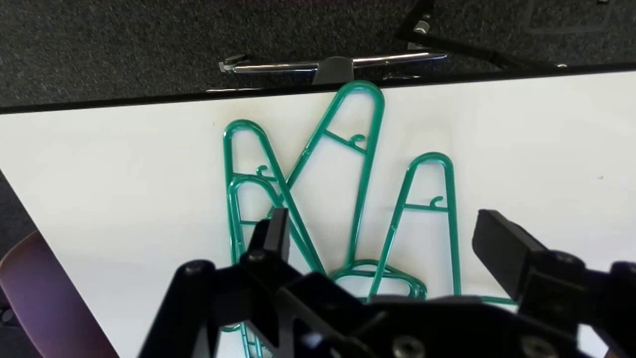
How much distance separates the camera from point [298, 56]? Use centimetres. Answer in JSON.
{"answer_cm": 101.7}
Now determine: the purple chair near [54, 303] or point [84, 57], which is farther from the camera? Answer in JSON.
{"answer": "point [84, 57]"}
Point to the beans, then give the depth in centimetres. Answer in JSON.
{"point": null, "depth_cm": null}
